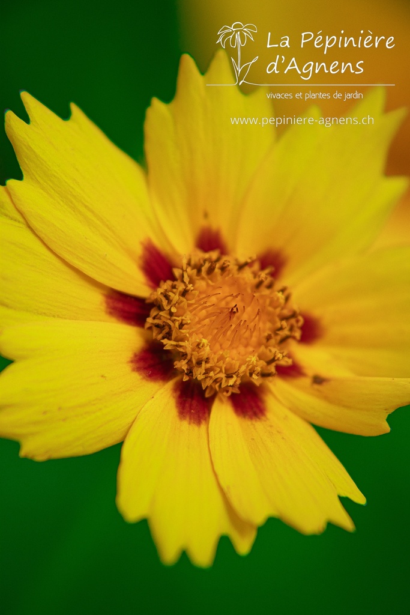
the yellow petal seen at (81, 196) how wide
(Unit: cm)
1.1 cm
I'd like the real length of the yellow petal seen at (81, 196), please. (Unit: cm)
2.2 cm
Width of the flower disc florets seen at (223, 322) please. (Unit: cm)
1.5 cm
Quick check: how far is the yellow petal seen at (81, 196) from the flower disc florets seen at (223, 322)? (Unit: cm)
1.8 cm
